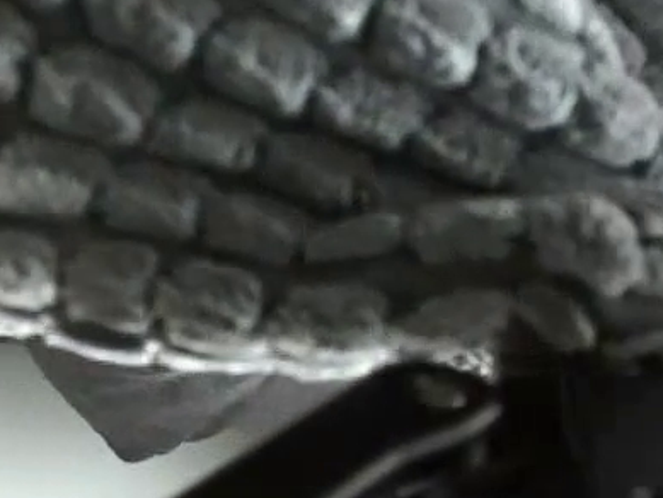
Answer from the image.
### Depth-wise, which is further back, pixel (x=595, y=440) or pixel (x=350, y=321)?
pixel (x=350, y=321)

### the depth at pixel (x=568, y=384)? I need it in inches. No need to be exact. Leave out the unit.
5

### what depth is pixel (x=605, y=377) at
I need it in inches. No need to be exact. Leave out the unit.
5

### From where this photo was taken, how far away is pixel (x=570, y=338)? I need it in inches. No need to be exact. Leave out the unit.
5

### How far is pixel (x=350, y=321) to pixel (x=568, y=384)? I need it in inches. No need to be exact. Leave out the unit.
1

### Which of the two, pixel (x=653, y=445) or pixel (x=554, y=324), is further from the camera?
pixel (x=554, y=324)

